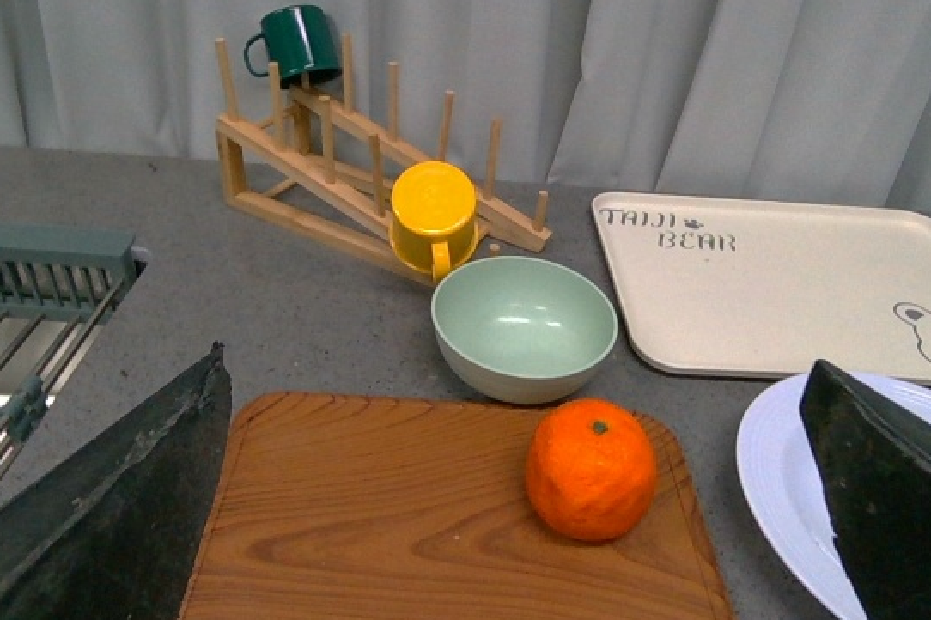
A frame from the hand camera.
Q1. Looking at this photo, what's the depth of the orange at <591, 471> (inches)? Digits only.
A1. 14.5

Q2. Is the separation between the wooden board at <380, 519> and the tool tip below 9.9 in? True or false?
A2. false

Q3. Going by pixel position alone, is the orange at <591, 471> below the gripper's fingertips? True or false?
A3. true

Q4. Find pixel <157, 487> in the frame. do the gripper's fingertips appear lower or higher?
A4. higher

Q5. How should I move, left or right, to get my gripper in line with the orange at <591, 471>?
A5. right

